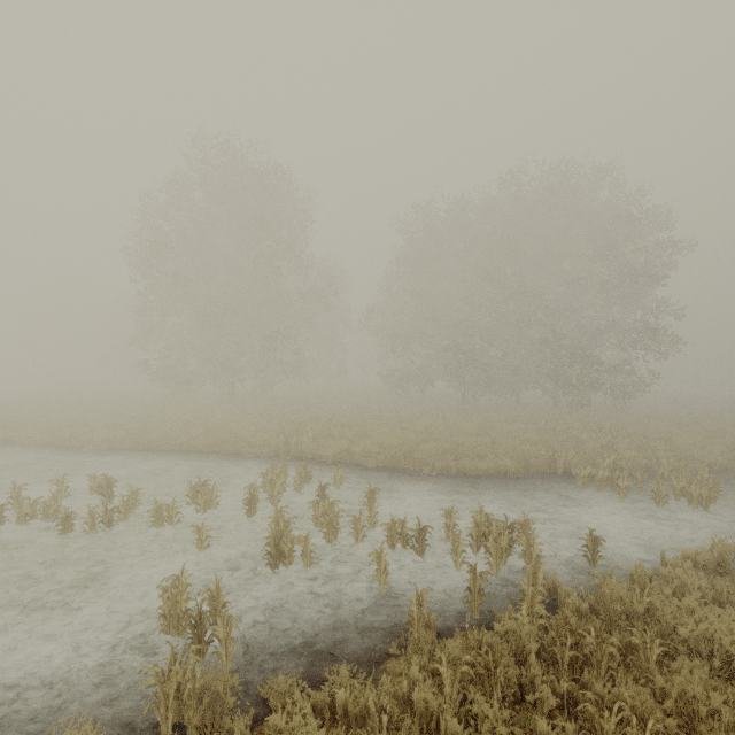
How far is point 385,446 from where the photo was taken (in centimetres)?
1465

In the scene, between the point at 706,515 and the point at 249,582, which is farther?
the point at 706,515

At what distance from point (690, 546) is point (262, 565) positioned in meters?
9.08

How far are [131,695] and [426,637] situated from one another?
3.46m

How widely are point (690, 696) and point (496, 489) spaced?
7.49 m

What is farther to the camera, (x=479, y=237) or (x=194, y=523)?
(x=479, y=237)

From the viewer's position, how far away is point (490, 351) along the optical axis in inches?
992

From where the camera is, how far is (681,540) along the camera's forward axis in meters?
8.26

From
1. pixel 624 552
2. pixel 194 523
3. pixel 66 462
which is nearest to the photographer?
pixel 624 552

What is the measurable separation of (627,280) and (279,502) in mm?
22759

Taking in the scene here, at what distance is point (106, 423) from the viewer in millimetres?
18453

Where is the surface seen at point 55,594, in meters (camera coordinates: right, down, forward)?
(-5.24, 3.81, 6.18)

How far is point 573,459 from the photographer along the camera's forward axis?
12.7m

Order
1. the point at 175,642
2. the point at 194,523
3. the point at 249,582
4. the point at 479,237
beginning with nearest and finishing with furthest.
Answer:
1. the point at 175,642
2. the point at 249,582
3. the point at 194,523
4. the point at 479,237

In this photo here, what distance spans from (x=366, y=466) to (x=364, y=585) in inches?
265

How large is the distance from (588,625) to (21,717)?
6.57 meters

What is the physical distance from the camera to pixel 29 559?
23.8 feet

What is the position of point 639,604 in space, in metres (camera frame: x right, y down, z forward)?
(3.63, 3.17, 4.91)

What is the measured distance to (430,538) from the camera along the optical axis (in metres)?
8.22

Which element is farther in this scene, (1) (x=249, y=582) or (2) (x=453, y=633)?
(1) (x=249, y=582)

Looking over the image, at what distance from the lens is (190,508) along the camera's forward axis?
30.9 feet

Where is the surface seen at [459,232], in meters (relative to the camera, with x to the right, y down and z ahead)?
(7.05, -10.29, 28.02)

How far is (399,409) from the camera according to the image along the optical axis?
25.0m
